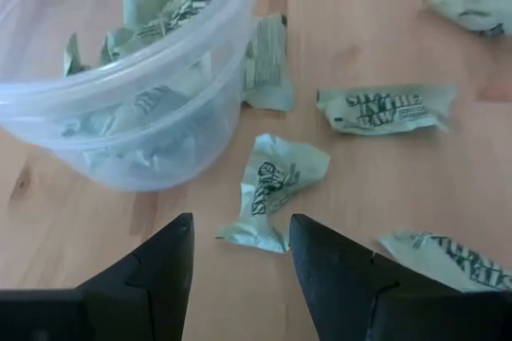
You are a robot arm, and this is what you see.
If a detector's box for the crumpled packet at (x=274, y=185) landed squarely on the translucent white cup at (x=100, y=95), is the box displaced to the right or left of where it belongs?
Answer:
Left.
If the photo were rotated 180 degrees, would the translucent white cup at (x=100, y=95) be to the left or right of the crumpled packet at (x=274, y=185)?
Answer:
Right.
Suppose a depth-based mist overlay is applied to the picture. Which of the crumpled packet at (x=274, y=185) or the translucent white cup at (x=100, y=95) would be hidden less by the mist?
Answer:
The translucent white cup.
